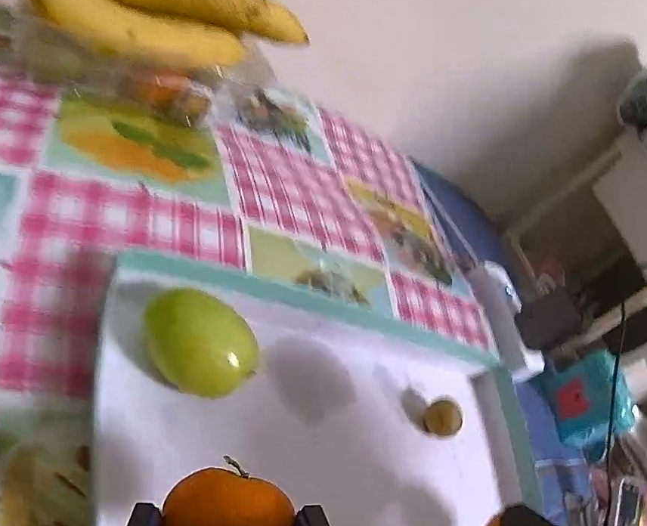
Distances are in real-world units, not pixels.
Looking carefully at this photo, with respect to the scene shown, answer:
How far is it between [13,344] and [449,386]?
0.28 metres

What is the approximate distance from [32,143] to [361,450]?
24.7 cm

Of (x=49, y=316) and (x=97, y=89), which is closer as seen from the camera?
(x=49, y=316)

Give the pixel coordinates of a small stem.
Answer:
(235, 465)

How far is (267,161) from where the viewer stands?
351mm

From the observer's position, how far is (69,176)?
218mm

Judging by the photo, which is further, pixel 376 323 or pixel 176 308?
pixel 376 323

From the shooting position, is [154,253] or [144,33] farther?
[144,33]

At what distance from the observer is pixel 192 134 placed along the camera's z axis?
1.032 ft

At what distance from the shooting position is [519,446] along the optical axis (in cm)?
30.4

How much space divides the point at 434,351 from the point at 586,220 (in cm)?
57.3

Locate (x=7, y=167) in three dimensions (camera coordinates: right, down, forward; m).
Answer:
(-0.155, -0.060, 0.198)

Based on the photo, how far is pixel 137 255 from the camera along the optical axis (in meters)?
0.18

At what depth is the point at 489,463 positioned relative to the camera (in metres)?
0.30

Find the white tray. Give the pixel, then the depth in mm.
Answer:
[366,437], 237 mm

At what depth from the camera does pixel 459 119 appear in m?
0.56

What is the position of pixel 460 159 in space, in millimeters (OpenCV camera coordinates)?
(189, -147, 609)

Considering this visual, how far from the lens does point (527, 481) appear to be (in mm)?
288

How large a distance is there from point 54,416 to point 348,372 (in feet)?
0.53
